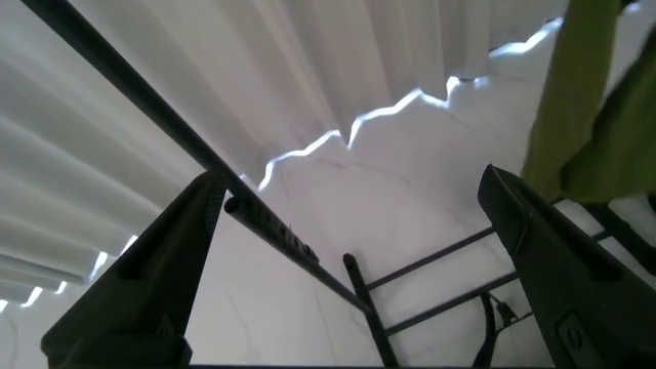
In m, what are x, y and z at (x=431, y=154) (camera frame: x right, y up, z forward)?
(0.384, 0.117, 1.216)

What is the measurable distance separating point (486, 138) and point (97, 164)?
1330 mm

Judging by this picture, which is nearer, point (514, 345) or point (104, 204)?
point (514, 345)

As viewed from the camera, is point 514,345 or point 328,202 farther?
point 328,202

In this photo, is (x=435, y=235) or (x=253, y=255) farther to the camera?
(x=253, y=255)

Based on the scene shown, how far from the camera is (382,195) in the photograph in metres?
1.194

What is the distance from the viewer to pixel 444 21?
3.563 feet

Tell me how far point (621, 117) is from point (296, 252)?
1.576 feet

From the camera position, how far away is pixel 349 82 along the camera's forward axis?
1225mm

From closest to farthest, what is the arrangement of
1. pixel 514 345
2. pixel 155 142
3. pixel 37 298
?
pixel 514 345 < pixel 155 142 < pixel 37 298

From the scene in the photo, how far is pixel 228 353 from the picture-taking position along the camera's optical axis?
107.9cm

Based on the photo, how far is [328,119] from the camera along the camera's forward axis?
1304 mm

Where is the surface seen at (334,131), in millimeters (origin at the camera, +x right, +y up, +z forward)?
(37, 224, 1365)

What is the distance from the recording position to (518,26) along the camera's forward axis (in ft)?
4.061

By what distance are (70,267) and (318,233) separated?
108.5cm

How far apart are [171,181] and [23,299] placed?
2.993ft

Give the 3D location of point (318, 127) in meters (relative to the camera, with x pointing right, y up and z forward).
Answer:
(-0.029, 0.236, 1.338)

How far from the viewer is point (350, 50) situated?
1119mm

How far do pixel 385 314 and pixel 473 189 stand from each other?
487 mm

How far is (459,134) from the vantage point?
1218 mm

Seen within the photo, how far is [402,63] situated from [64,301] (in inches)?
66.97

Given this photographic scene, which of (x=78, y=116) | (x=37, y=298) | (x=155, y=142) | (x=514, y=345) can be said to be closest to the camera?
(x=514, y=345)

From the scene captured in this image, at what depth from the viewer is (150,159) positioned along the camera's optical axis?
1.213 m
